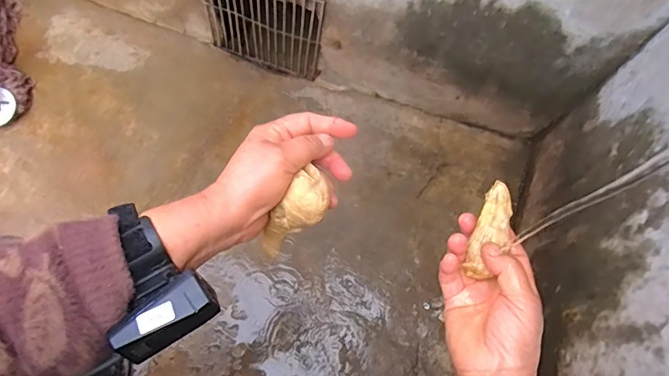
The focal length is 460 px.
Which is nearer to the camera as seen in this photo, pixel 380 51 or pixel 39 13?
pixel 380 51

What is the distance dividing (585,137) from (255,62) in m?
0.623

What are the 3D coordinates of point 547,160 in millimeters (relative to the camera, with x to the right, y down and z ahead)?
(362, -49, 798)

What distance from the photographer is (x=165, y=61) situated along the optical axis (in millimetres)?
893

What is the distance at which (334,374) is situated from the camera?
2.364 feet

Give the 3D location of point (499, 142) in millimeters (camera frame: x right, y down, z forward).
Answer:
(315, -88, 888)

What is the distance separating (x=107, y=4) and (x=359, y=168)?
0.612 m

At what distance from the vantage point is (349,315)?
754mm

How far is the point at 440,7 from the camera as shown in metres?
0.673

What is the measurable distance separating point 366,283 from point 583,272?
1.071 feet

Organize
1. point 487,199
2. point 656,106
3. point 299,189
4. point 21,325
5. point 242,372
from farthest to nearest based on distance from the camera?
point 242,372
point 656,106
point 487,199
point 299,189
point 21,325

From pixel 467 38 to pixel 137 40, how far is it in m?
0.641

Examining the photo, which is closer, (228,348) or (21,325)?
(21,325)

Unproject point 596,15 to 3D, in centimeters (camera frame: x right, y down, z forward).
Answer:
(34.4, -22.8, 61.1)

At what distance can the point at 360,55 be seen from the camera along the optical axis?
828 millimetres

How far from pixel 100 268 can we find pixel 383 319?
0.540 meters

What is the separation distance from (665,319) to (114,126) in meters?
0.841

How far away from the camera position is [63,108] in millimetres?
819

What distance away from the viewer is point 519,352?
13.74 inches

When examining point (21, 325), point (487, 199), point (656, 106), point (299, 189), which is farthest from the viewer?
point (656, 106)

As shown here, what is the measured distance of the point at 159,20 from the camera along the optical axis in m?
0.901

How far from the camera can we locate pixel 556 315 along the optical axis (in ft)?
1.924

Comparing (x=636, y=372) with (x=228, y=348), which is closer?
(x=636, y=372)
